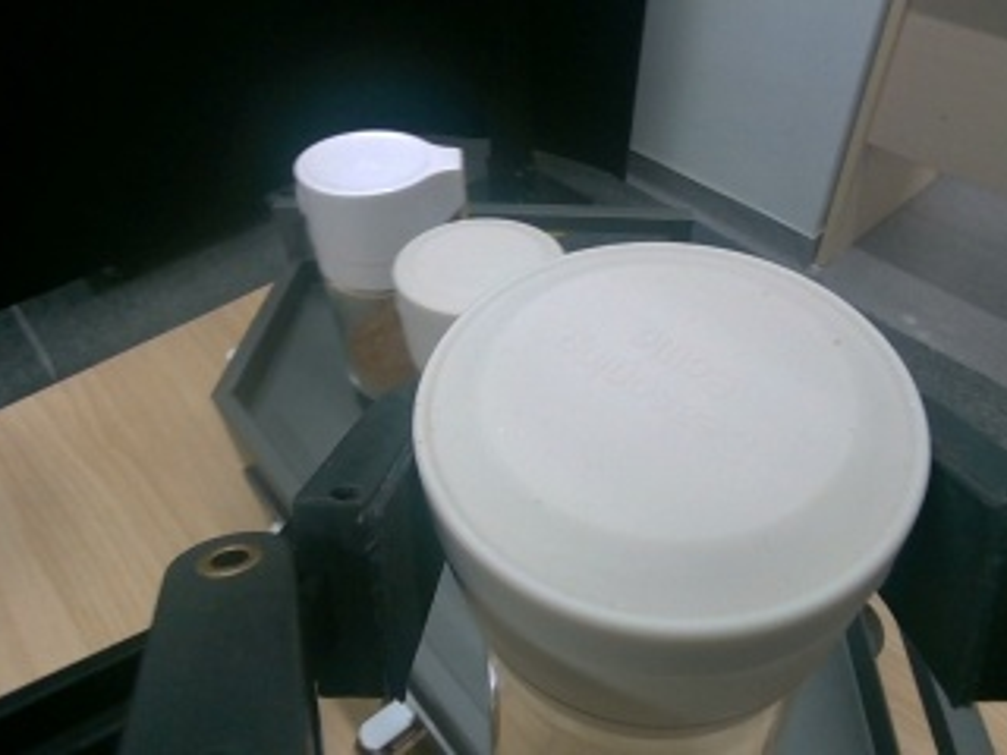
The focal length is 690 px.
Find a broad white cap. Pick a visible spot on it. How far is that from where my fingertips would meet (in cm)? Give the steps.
Where the fingertips would meet: at (640, 419), depth ≈ 11.2 cm
Broad white cap: at (675, 426), depth ≈ 7.5 cm
Ahead = object depth - fingertip depth = 7.5 - 11.2 = -3.7 cm
Right of the fingertips ≈ 0.1 cm
Down from the fingertips ≈ -0.1 cm
Distance = √(ahead² + right² + down²) = √((-3.7)² + 0.1² + (-0.1)²) = 3.7 cm
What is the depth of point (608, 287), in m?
0.089
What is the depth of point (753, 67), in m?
1.738
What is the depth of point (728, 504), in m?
0.069
